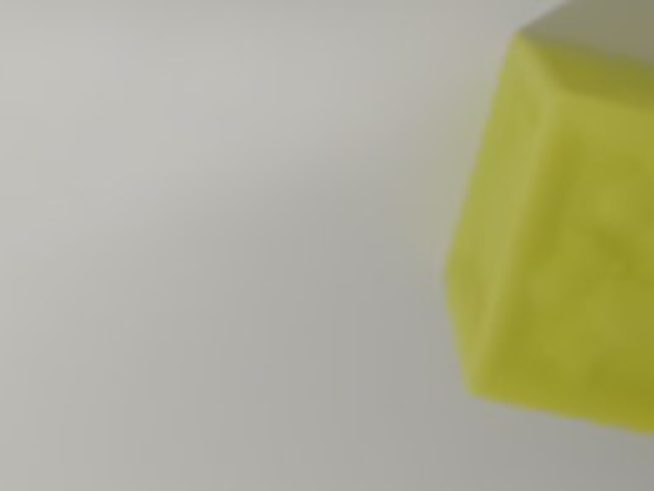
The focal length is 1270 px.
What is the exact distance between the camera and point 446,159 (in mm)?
264

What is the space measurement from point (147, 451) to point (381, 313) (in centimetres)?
6.1

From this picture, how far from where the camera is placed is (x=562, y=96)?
8.10 inches

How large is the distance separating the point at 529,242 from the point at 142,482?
0.392 ft

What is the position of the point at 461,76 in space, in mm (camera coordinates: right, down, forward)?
(27, -34, 257)

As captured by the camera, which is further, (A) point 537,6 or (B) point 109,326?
(B) point 109,326

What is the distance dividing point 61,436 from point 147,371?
2.5cm

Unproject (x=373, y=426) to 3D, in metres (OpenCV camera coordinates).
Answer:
(0.010, 0.040, 0.284)

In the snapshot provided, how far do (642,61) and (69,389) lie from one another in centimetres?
14.1

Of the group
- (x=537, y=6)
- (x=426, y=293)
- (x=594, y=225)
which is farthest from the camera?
(x=426, y=293)

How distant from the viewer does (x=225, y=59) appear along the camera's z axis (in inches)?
10.09

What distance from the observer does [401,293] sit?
0.274 metres

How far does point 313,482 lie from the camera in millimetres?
289

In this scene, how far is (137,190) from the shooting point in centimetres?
26.6

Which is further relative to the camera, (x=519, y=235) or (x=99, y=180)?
(x=99, y=180)

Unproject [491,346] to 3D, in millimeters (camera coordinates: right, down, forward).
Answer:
(28, 17, 218)

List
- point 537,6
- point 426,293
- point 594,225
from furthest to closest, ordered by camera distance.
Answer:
point 426,293, point 537,6, point 594,225

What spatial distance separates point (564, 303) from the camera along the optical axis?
0.709ft

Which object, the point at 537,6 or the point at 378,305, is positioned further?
the point at 378,305

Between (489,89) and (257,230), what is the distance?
57mm

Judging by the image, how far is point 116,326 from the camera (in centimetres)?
27.7

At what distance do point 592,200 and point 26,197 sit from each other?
4.75 inches

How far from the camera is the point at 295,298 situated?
0.274 meters
